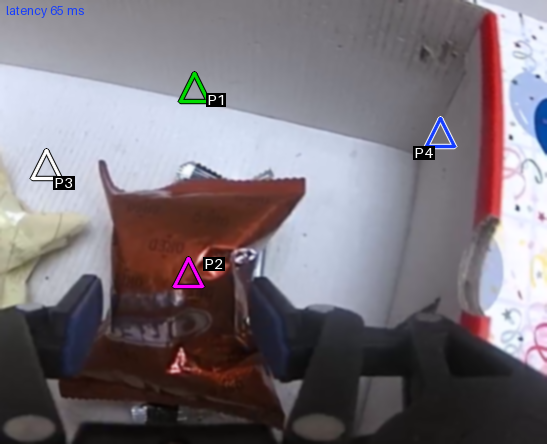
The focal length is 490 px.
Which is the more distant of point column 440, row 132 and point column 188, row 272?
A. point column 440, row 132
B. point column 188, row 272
A

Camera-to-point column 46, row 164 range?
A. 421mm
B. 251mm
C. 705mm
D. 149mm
B

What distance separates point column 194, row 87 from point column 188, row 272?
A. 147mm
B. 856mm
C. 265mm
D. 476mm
A

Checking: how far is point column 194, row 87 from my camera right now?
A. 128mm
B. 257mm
B

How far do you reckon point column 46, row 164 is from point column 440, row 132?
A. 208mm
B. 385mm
A

